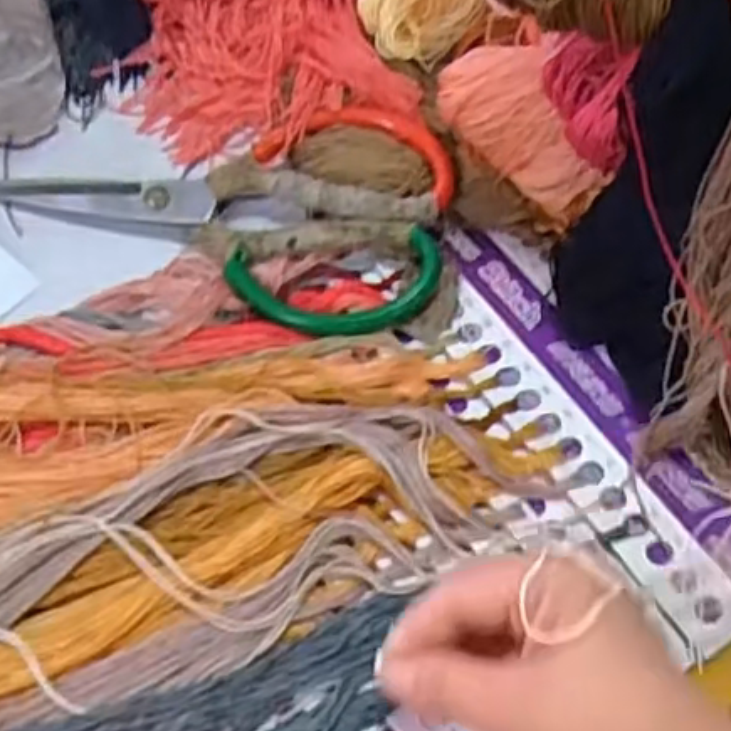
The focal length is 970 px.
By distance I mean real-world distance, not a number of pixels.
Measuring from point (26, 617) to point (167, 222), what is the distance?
7.34 inches

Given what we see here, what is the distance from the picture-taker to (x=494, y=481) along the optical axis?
374mm

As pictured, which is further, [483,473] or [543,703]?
[483,473]

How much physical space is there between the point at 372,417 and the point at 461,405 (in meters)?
0.041

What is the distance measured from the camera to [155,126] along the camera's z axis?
48.2 cm

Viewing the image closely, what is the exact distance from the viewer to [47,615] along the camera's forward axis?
34.6 centimetres

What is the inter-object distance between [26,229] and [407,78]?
0.615 ft

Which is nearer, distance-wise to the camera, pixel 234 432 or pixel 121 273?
pixel 234 432

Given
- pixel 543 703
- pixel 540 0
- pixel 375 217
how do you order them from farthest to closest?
1. pixel 375 217
2. pixel 540 0
3. pixel 543 703

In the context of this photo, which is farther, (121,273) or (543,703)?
(121,273)

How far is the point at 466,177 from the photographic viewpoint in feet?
1.430

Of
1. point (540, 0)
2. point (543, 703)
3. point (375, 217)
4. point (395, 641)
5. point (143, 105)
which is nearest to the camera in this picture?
point (543, 703)

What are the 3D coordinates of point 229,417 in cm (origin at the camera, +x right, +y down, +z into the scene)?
(-5.4, 2.1, 38.6)

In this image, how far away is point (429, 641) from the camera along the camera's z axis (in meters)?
0.287

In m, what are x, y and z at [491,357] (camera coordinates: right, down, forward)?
(0.054, -0.004, 0.412)

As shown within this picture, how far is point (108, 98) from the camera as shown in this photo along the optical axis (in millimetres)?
489

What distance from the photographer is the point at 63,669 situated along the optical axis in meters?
0.334

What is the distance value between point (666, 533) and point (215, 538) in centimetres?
17.2

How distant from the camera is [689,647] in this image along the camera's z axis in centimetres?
34.6

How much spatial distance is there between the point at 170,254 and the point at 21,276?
68mm

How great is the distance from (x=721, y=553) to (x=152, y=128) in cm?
32.6

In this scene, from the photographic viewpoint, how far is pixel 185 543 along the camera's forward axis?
1.178ft

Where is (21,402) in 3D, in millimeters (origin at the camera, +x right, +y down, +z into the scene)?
(-135, 15, 384)
